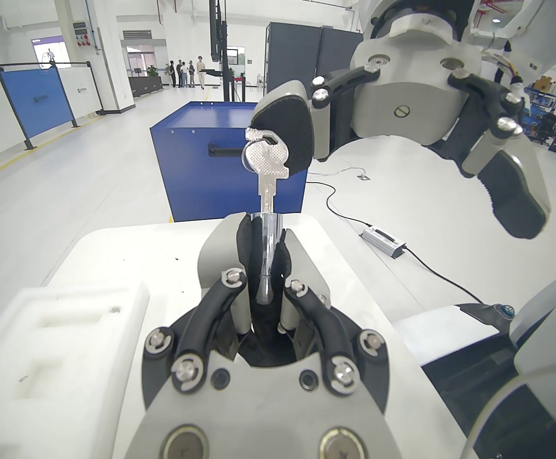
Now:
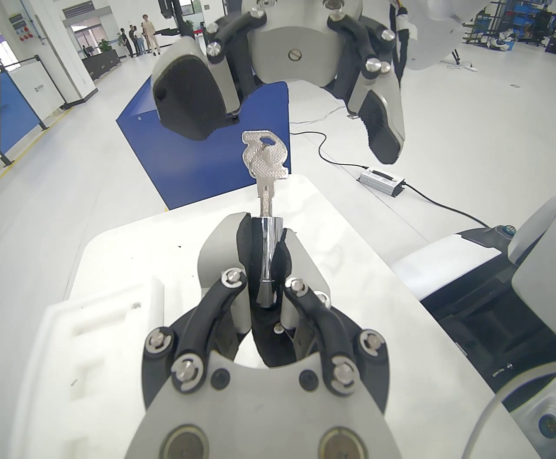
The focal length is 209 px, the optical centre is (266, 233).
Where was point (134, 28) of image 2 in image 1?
[182, 63]
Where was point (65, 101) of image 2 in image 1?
[102, 108]
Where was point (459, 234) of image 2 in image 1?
[458, 305]
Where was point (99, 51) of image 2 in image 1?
[145, 74]
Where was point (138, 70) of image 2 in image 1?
[176, 99]
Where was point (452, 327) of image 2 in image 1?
hidden
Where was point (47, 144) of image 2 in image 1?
[74, 140]
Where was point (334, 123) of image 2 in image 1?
[344, 180]
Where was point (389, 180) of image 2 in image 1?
[390, 241]
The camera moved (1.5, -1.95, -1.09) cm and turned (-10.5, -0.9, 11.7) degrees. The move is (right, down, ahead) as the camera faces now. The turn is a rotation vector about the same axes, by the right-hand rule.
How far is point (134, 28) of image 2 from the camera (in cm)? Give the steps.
Same point in image 1: (182, 63)
Lens distortion: too large to triangulate
Depth by eye ~ 472.9 cm
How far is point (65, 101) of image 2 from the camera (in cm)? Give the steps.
Same point in image 1: (102, 108)
Lens distortion: too large to triangulate
Depth by eye ~ 421.2 cm
